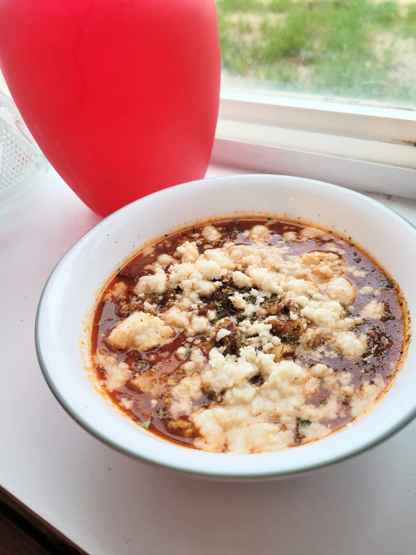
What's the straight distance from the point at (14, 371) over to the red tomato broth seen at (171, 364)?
7 centimetres
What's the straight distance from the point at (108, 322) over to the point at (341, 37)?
21 centimetres
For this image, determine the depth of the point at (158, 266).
30 centimetres
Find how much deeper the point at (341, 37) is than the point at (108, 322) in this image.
9 centimetres
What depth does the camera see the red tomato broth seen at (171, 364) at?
26 centimetres
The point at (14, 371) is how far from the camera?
29 centimetres
